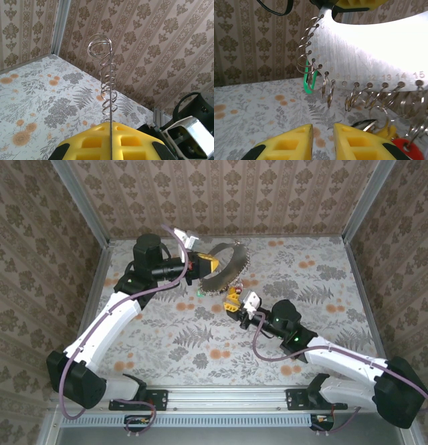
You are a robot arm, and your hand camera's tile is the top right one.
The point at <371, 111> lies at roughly 56 centimetres from the camera.
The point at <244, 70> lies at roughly 64 centimetres from the camera.
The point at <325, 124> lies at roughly 45 centimetres from the camera.
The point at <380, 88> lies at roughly 9 centimetres from the camera.
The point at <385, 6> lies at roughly 60 centimetres from the camera.
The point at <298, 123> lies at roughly 43 centimetres from the camera.
